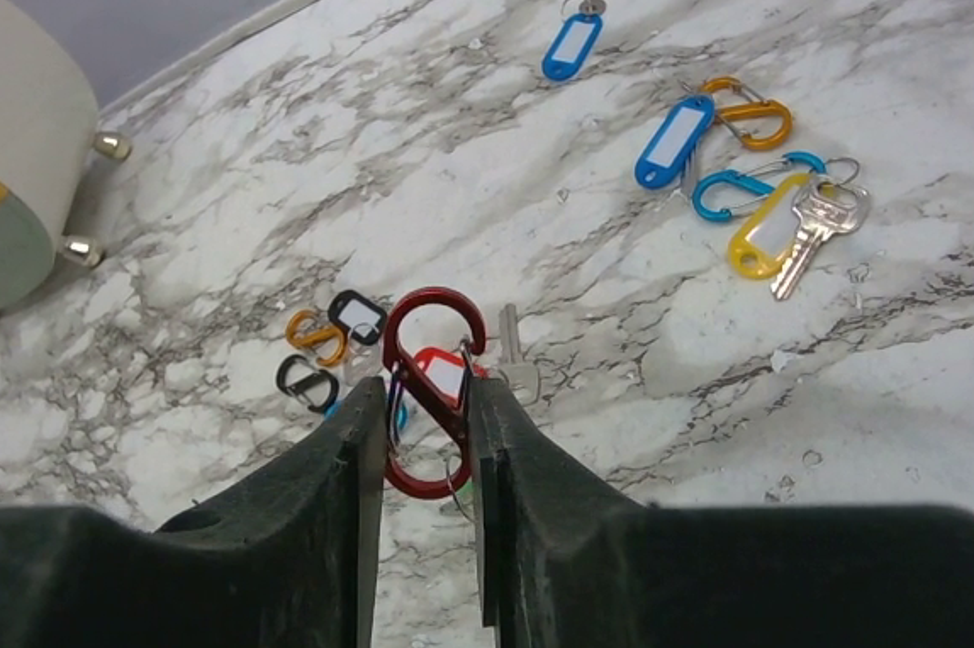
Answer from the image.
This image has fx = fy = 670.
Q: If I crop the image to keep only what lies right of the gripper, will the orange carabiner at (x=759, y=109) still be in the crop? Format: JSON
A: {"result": "yes"}
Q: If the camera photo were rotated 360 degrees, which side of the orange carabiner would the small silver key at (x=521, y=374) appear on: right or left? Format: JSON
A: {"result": "left"}
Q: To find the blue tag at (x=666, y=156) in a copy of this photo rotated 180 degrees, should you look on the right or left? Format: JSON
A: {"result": "left"}
